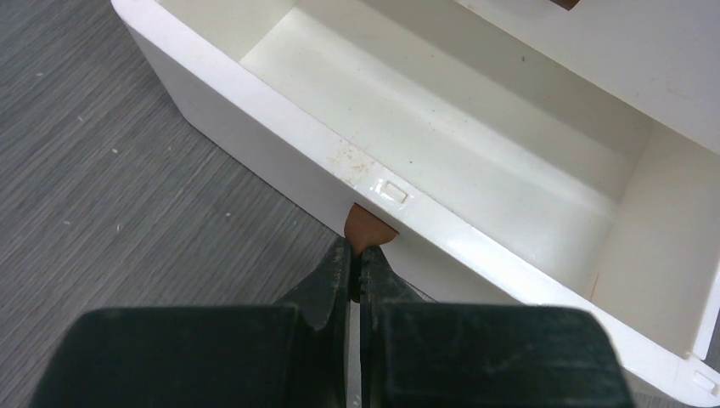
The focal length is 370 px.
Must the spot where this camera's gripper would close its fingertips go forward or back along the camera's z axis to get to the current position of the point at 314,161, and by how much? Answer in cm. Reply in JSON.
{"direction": "back", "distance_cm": 3.0}

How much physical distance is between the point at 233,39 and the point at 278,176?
0.087 m

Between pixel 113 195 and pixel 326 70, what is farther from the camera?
pixel 326 70

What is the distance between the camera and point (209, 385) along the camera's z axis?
0.030 m

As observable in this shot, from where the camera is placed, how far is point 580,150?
21.9 cm

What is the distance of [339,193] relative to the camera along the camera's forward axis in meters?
0.131

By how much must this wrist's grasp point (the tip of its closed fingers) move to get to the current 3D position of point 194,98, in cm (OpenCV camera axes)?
(-6.6, -6.3, 0.2)

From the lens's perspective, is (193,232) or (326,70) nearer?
(193,232)

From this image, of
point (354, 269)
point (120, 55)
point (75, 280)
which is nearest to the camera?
point (354, 269)

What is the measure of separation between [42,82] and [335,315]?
229 mm

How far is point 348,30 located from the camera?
0.224m

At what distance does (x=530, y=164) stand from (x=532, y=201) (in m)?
0.023

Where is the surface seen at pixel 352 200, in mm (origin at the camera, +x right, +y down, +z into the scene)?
(-2, -2, 130)

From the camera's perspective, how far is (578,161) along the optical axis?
0.712 ft

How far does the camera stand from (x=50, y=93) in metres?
0.198

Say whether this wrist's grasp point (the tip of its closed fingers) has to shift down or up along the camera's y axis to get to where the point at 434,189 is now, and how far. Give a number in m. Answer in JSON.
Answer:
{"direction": "up", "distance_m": 0.027}

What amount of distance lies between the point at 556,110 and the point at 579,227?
73mm

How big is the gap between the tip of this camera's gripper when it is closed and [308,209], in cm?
5.0

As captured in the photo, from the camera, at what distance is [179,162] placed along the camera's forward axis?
0.647 ft

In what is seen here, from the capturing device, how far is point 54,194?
0.606ft

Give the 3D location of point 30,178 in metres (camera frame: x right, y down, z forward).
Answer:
(-0.168, -0.014, 0.185)

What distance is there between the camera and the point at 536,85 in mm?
226

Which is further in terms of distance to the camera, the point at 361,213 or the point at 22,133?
the point at 22,133

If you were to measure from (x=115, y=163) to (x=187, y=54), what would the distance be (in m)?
0.103

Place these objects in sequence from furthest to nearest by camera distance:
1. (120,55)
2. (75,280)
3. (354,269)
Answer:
1. (120,55)
2. (75,280)
3. (354,269)

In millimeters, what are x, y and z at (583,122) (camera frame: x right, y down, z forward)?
(138, -51, 223)

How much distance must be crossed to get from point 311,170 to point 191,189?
9.6 centimetres
